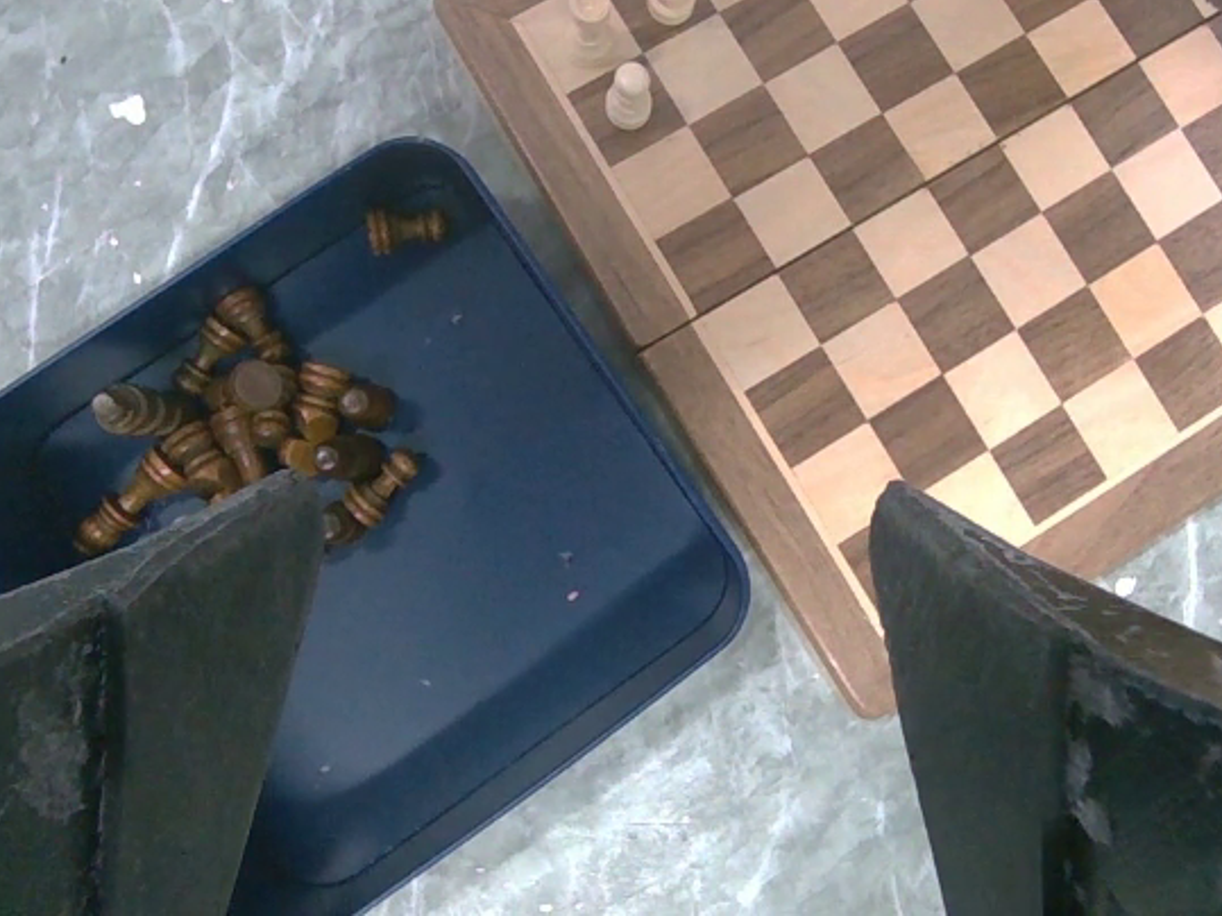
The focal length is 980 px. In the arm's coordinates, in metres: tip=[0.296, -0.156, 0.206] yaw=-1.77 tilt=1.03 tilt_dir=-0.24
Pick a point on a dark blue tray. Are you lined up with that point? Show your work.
Dark blue tray: pixel (538, 597)
Spot straight below the gripper: (581, 506)
Offset right in the image: about -0.014 m
Offset up in the image: about -0.031 m
Image right, in the arm's axes = (cos(yaw), sin(yaw)) = (cos(-1.77), sin(-1.77)) = (-0.198, -0.980)
Image up, in the arm's axes = (-sin(yaw), cos(yaw)) = (0.980, -0.198)
Move = offset right * image right + offset up * image up = -0.014 * (-0.198, -0.980) + (-0.031) * (0.980, -0.198) = (-0.028, 0.020) m
Goal = tip + move = (0.296, -0.156) + (-0.028, 0.020) = (0.268, -0.136) m
Length of the move = sqrt((-0.028)^2 + 0.020^2) = 0.034 m
Lined up (within 0.02 m)? 0.034 >= 0.02, so no
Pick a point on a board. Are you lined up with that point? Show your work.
Board: pixel (1025, 230)
Spot straight below the gripper: (581, 506)
Offset right in the image: about 0.152 m
Offset up in the image: about 0.096 m
Image right, in the arm's axes = (cos(yaw), sin(yaw)) = (cos(-1.77), sin(-1.77)) = (-0.198, -0.980)
Image up, in the arm's axes = (-sin(yaw), cos(yaw)) = (0.980, -0.198)
Move = offset right * image right + offset up * image up = 0.152 * (-0.198, -0.980) + 0.096 * (0.980, -0.198) = (0.064, -0.168) m
Goal = tip + move = (0.296, -0.156) + (0.064, -0.168) = (0.360, -0.324) m
Length of the move = sqrt(0.064^2 + (-0.168)^2) = 0.180 m
Lined up (within 0.02 m)? 0.180 >= 0.02, so no
